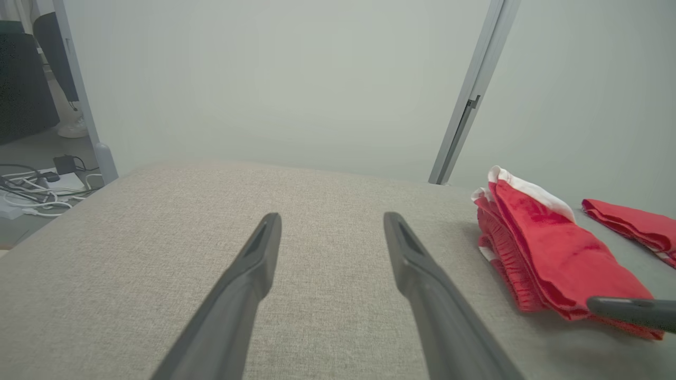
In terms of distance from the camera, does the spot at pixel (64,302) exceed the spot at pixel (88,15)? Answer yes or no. no
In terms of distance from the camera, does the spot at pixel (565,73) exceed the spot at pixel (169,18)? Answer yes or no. yes
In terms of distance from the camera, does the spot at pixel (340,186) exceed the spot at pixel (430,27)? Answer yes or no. no
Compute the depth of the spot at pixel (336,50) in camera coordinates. 62.2 cm
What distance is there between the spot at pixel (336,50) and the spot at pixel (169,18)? 38.2 cm
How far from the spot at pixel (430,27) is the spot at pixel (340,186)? 47.1 cm
